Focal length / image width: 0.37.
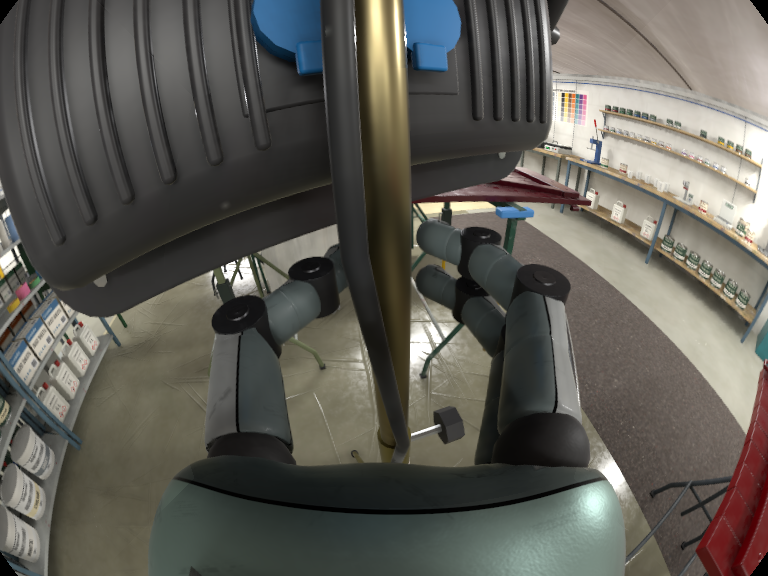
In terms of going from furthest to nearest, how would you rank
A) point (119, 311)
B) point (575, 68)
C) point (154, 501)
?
point (575, 68), point (154, 501), point (119, 311)

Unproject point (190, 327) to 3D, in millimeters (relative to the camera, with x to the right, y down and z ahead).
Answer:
(-1548, 316, 1863)

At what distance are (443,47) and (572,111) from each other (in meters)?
5.216

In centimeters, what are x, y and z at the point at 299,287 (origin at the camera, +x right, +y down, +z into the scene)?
(-3.0, 0.0, 9.6)

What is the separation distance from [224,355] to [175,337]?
236.3cm

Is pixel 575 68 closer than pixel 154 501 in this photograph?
No

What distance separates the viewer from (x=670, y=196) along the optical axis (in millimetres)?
1853

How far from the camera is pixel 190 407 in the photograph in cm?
127.1

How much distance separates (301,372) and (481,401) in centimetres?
100.5

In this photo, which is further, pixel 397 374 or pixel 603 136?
pixel 603 136

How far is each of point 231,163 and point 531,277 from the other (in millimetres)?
114

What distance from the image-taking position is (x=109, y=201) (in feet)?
0.224

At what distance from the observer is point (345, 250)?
8.8 cm

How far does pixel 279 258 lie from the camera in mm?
1921

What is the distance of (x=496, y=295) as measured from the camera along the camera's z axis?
0.085m

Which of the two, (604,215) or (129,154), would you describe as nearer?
(129,154)

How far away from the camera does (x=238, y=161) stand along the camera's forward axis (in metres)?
0.093

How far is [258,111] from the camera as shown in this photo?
0.084 meters

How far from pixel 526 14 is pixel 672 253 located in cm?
386.9

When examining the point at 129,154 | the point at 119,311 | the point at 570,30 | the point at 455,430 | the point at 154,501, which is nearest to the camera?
the point at 129,154

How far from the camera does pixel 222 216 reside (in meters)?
0.112

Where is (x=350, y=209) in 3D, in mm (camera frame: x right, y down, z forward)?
(-10, -23, 80)

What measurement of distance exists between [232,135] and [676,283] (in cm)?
391.7
